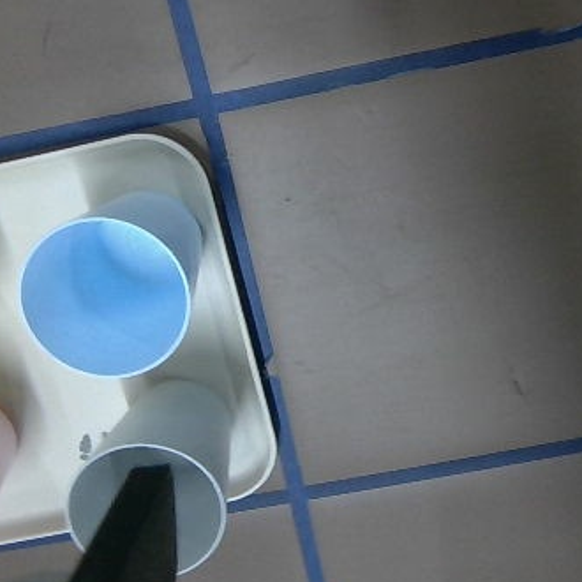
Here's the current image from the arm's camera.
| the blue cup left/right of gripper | Left. |
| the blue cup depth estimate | 0.43 m. |
